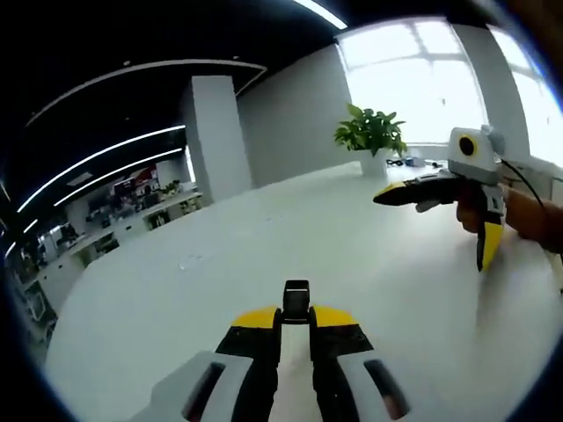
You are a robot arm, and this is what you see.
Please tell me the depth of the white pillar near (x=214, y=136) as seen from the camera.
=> 88.3 inches
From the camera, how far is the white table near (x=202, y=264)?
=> 12.1 inches
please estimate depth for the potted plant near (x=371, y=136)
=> 27.7 inches
